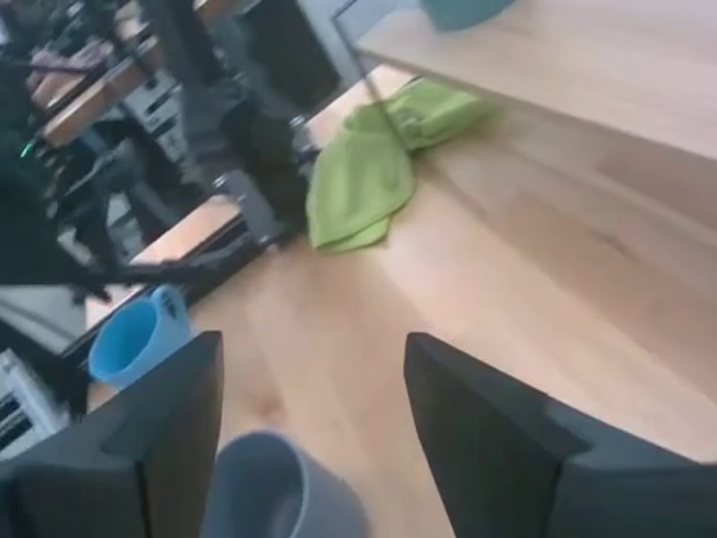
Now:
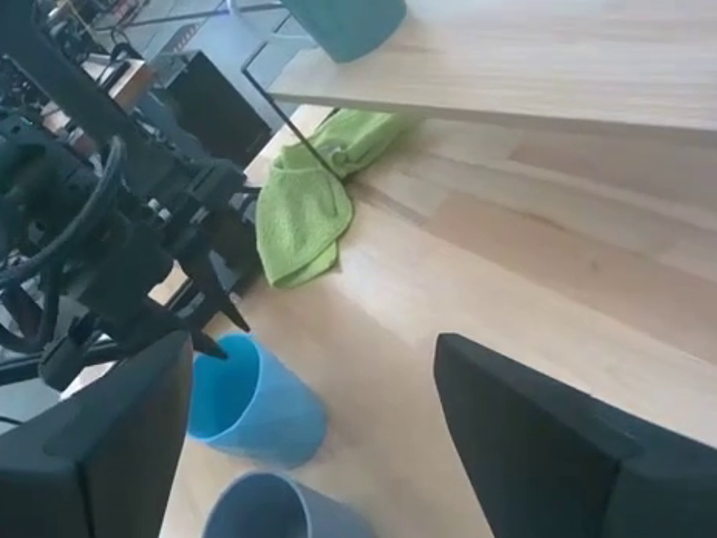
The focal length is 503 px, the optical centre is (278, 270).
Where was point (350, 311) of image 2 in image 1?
[387, 291]
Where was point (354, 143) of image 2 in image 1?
[431, 117]
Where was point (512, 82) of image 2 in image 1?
[629, 94]
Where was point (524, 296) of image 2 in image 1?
[573, 319]
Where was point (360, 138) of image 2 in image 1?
[438, 113]
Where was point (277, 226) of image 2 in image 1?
[332, 188]
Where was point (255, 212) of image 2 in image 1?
[313, 169]
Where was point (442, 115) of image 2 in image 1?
[540, 113]
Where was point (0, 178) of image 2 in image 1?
moved
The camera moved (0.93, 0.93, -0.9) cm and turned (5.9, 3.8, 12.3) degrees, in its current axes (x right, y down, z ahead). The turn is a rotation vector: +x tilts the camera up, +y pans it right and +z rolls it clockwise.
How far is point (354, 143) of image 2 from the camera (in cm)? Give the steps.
Match in image 1: (431, 117)
Lens distortion: small
Corrected for the turn = (431, 117) rotated by (-5.9, -3.8, -12.3) degrees = (363, 150)
Shift in x = 363 - 354 = 9 px, too small to triangulate
Depth by eye ≈ 56.8 cm
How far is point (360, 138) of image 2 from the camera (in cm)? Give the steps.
Match in image 1: (438, 113)
Lens distortion: small
Corrected for the turn = (438, 113) rotated by (-5.9, -3.8, -12.3) degrees = (368, 145)
Shift in x = 368 - 360 = 8 px, too small to triangulate
Depth by eye ≈ 56.5 cm
